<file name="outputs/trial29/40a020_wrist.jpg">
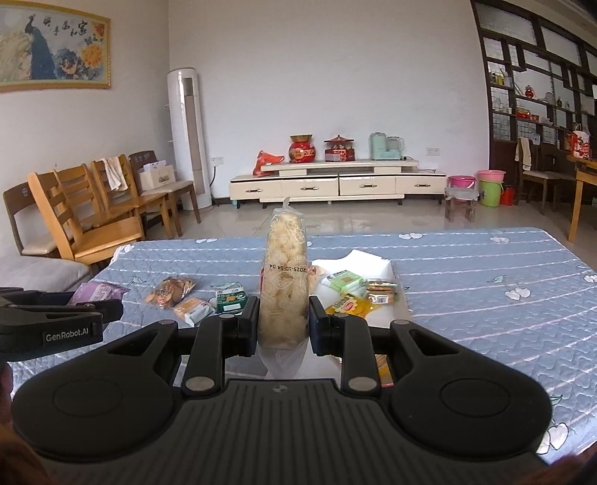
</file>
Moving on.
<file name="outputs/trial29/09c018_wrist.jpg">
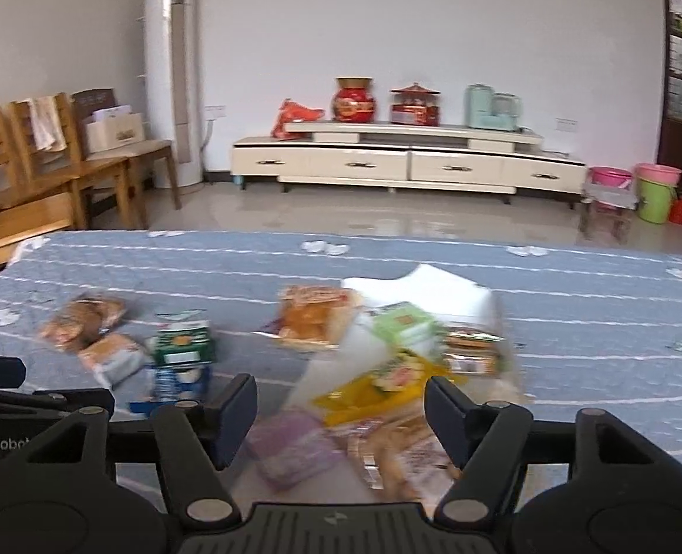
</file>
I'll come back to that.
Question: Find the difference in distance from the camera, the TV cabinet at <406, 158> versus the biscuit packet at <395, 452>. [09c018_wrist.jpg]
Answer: I'd say 2.17 m.

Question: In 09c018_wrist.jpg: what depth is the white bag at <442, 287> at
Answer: Roughly 0.44 m.

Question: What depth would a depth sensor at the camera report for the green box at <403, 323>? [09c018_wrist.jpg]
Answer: 0.41 m, roughly.

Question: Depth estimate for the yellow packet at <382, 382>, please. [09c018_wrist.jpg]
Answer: It's 0.30 m away.

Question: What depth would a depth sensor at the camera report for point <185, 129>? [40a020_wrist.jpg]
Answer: Roughly 2.51 m.

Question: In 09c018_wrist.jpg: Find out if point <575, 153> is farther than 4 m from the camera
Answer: no

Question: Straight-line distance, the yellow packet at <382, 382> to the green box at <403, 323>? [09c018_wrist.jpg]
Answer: They're about 0.12 m apart.

